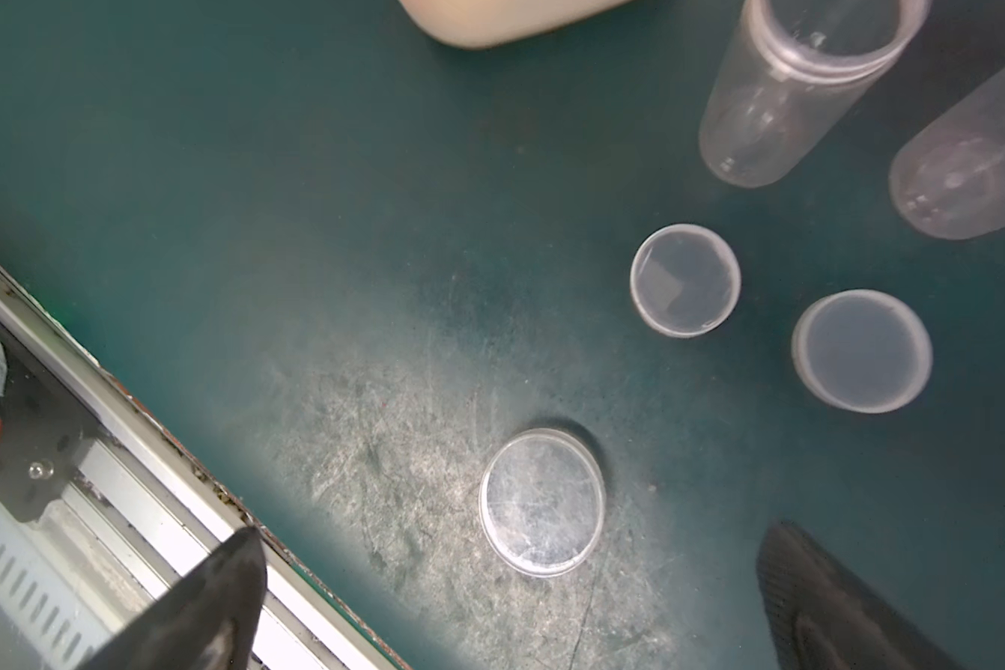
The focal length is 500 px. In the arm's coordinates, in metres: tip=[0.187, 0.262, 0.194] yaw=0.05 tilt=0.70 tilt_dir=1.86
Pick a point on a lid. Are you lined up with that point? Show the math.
Lid: pixel (544, 489)
Spot straight below the gripper: (577, 445)
Gap right in the image ≈ -0.018 m
Gap up in the image ≈ -0.022 m
Image right, in the arm's axes = (cos(yaw), sin(yaw)) = (cos(0.05), sin(0.05)) = (0.999, 0.050)
Image up, in the arm's axes = (-sin(yaw), cos(yaw)) = (-0.050, 0.999)
Move = gap right × image right + gap up × image up = -0.018 × (0.999, 0.050) + (-0.022) × (-0.050, 0.999) = (-0.017, -0.023) m
New position = tip + move = (0.187, 0.262) + (-0.017, -0.023) = (0.170, 0.239) m
Length of the move = √((-0.017)² + (-0.023)²) = 0.029 m
Lined up (within 0.02 m)? 0.029 ≥ 0.02, so no
